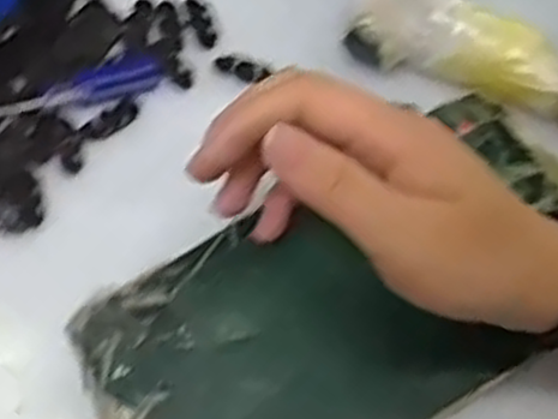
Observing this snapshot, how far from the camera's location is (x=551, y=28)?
47.4 centimetres

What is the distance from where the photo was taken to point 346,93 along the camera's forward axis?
12.00 inches

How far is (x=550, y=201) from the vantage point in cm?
38.7

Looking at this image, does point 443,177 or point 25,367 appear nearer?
point 443,177

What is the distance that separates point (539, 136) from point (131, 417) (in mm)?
224

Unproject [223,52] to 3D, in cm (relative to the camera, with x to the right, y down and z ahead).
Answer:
(-2.6, -7.3, 44.2)

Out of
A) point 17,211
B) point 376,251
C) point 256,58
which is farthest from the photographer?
point 256,58

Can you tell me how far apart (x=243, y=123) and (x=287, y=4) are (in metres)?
0.163

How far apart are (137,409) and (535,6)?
0.928ft

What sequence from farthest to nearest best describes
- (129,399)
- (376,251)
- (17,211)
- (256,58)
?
(256,58) → (17,211) → (129,399) → (376,251)

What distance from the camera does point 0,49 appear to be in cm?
42.7

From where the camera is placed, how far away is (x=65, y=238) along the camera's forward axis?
39.0 centimetres

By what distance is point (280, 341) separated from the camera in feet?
1.150

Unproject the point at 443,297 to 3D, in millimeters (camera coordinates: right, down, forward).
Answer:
(53, 29, 301)

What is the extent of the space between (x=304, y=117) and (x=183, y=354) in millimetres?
104

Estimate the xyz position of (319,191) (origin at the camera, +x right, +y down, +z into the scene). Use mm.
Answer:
(12, -5, 288)

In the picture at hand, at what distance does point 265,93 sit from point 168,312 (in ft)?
0.320

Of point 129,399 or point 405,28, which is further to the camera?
point 405,28

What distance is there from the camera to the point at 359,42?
428 millimetres

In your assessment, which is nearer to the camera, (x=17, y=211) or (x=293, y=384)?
(x=293, y=384)

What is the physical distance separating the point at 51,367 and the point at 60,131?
0.111 metres

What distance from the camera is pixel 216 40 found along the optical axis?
0.444 meters

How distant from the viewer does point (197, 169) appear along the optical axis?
324 mm
